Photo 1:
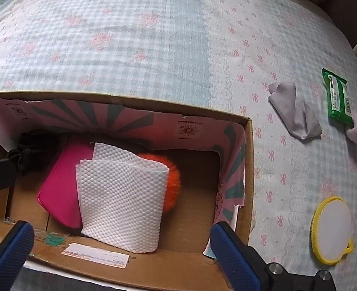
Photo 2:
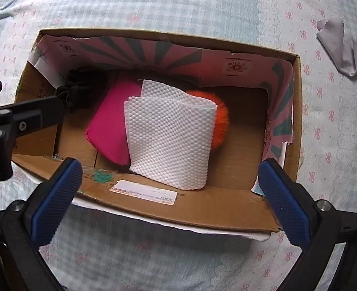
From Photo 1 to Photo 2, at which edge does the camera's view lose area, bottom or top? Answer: Top.
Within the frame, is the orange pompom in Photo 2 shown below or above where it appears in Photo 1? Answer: Above.
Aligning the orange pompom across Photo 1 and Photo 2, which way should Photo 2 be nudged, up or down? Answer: Down.
